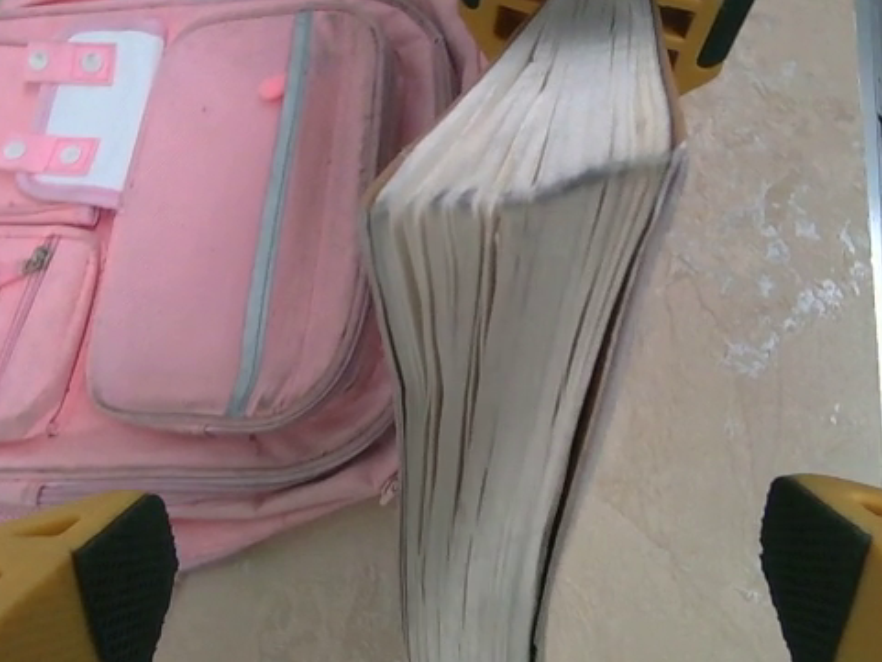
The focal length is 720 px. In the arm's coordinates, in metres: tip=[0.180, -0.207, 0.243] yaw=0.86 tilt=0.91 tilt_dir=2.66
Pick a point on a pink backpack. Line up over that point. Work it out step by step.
Pink backpack: pixel (149, 237)
Where the gripper would land: (626, 557)
Gap right in the picture ~ -0.199 m
Gap up in the picture ~ 0.136 m
Picture right, in the arm's axes = (cos(yaw), sin(yaw)) = (cos(0.86), sin(0.86)) = (0.652, 0.758)
Picture up, in the arm's axes = (-sin(yaw), cos(yaw)) = (-0.758, 0.652)
Move = gap right * picture right + gap up * picture up = -0.199 * (0.652, 0.758) + 0.136 * (-0.758, 0.652) = (-0.233, -0.062) m
New position = tip + move = (0.180, -0.207) + (-0.233, -0.062) = (-0.053, -0.269) m
Distance to move = sqrt((-0.233)**2 + (-0.062)**2) = 0.241 m
Lined up already (within 0.02 m)? 0.241 >= 0.02, so no
